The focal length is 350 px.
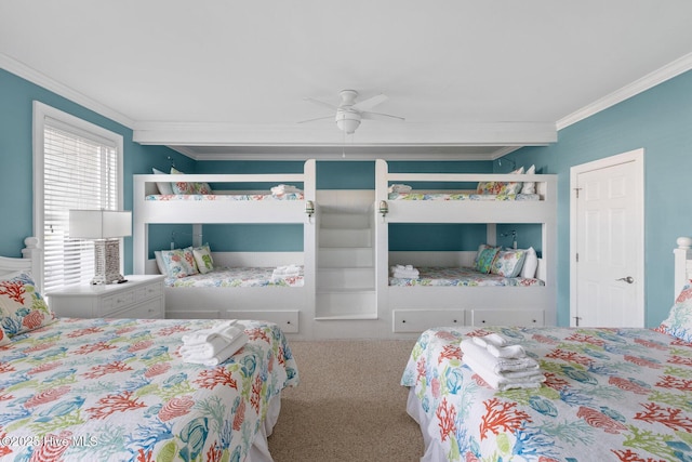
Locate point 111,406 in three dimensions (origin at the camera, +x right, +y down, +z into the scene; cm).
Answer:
(-79, 59, 117)

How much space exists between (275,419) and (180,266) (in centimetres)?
260

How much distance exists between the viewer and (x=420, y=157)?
5.16 m

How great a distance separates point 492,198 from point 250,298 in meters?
2.89

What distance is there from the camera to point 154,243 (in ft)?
13.7

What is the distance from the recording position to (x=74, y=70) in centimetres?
257

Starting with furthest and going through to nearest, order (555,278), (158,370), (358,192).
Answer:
(358,192) > (555,278) > (158,370)

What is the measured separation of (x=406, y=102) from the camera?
3205mm

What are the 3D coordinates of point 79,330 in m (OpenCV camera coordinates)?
(-1.57, 0.59, 2.04)

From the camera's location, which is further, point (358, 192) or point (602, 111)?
point (358, 192)

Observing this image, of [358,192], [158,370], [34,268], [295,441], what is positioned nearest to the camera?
[158,370]

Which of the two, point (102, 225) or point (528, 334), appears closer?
point (528, 334)

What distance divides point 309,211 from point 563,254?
2.79 m

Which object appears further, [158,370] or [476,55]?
[476,55]

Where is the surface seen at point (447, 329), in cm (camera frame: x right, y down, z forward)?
(64, 63, 221)

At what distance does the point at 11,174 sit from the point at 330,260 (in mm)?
2970

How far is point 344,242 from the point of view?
4.71 metres

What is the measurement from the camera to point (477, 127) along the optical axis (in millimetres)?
3859

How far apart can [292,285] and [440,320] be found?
65.9 inches

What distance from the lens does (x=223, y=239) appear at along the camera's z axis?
519 centimetres

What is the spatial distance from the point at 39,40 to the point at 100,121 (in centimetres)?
131

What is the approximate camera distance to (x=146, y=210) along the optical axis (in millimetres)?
3830

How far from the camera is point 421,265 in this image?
520cm
